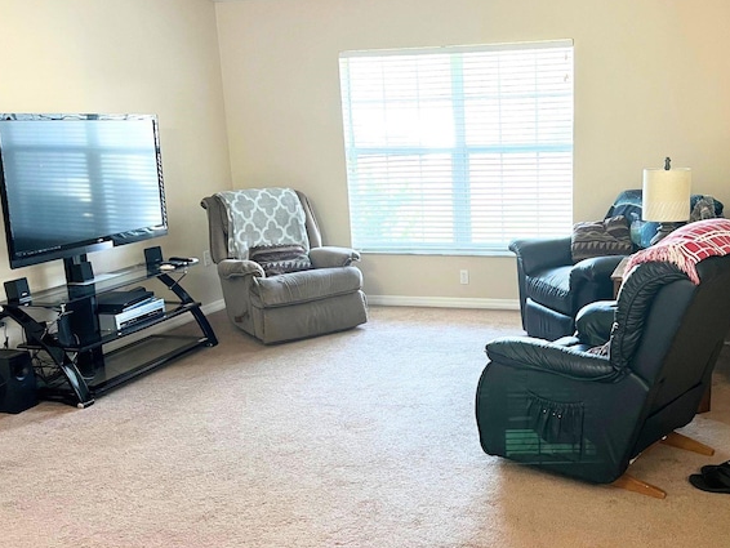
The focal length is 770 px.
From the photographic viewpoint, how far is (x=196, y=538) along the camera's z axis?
2683 millimetres

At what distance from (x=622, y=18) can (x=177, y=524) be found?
4172 millimetres

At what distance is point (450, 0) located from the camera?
17.7 ft

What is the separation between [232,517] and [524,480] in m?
1.10

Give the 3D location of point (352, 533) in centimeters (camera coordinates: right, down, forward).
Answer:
(-4, 89, 266)

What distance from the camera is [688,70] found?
4970 mm

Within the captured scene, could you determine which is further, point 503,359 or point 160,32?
point 160,32

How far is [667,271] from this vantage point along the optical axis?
2464mm

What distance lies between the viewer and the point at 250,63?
5978 mm

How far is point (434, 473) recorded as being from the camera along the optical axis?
305 cm

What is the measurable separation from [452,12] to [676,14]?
1.48 meters

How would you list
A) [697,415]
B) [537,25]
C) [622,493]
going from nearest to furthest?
[622,493], [697,415], [537,25]

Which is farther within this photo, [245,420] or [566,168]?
[566,168]

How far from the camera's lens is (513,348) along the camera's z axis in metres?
2.87

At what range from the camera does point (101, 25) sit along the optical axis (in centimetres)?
483

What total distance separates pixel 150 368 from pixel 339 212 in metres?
2.11

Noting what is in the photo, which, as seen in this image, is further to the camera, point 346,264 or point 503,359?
point 346,264

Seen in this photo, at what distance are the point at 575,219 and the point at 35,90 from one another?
11.7ft

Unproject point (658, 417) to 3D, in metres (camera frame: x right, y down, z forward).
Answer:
(1.09, 0.53, 2.83)

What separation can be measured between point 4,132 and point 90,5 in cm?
129

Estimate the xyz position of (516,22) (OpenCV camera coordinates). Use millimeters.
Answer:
(1041, -1727, 5274)

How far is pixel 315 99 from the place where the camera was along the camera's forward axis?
19.3 ft

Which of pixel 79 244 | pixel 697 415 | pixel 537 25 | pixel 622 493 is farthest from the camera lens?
pixel 537 25
